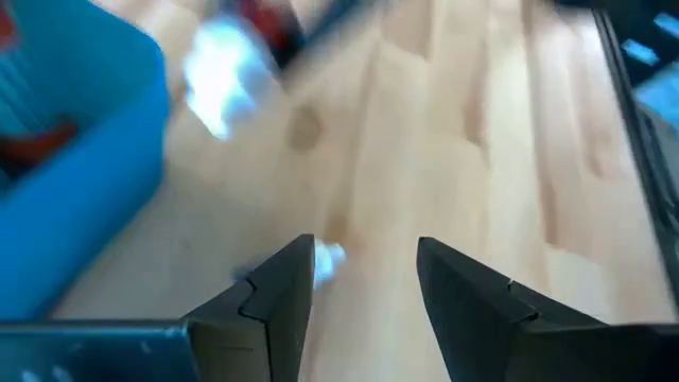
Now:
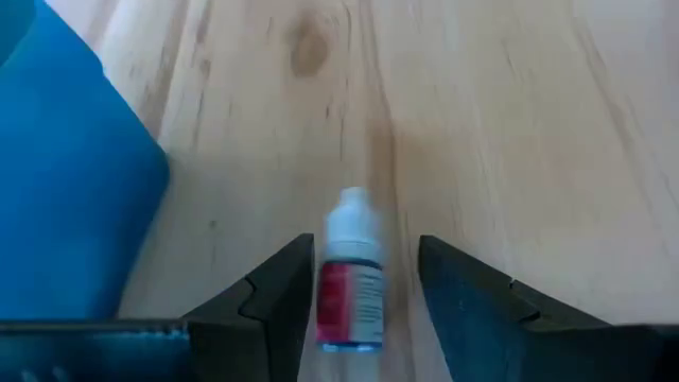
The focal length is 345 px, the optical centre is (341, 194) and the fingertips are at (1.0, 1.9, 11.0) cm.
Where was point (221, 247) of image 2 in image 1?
[182, 267]
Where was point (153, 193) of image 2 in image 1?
[141, 202]
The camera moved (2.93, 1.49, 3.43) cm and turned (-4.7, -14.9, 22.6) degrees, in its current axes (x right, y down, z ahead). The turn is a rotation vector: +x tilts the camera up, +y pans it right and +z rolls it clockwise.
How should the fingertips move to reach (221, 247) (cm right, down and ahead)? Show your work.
Match in image 1: (182, 267)
Lens distortion: small
Without the rotation = (182, 267) rotated by (4.7, 14.9, -22.6) degrees = (311, 268)
Shift in x = 311 - 221 = 90 px
Pixels from centre = 311 - 341 = -30 px
Depth = (focal length × move right - pixels from centre × move ahead) / shift = (345 × 2.93 - (-30) × 3.43) / 90 = (1010.85 - (-102.9)) / 90 = 1113.75 / 90 = 12.4 cm
Right of the camera = (x - centre x) × depth / focal length = (221 - 341) × 12.4 / 345 = -4.3 cm
Down from the camera = (y - centre y) × depth / focal length = (247 - 194) × 12.4 / 345 = 1.9 cm
From the fingertips = (right, down, depth) - fingertips = (-4.3, 1.9, 12.4) - (1.0, 1.9, 11.0) = (-5.3, 0.0, 1.4) cm
Would closing now pinch that exact spot? no
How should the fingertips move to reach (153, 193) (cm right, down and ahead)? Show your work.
Match in image 1: (141, 202)
Lens distortion: small
Without the rotation = (141, 202) rotated by (4.7, 14.9, -22.6) degrees = (257, 227)
Shift in x = 257 - 153 = 104 px
Pixels from centre = 257 - 341 = -84 px
Depth = (focal length × move right - pixels from centre × move ahead) / shift = (345 × 2.93 - (-84) × 3.43) / 104 = (1010.85 - (-288.12)) / 104 = 1298.97 / 104 = 12.5 cm
Right of the camera = (x - centre x) × depth / focal length = (153 - 341) × 12.5 / 345 = -6.8 cm
Down from the camera = (y - centre y) × depth / focal length = (193 - 194) × 12.5 / 345 = 0.0 cm
From the fingertips = (right, down, depth) - fingertips = (-6.8, 0.0, 12.5) - (1.0, 1.9, 11.0) = (-7.8, -1.9, 1.5) cm
Would closing now pinch that exact spot? no
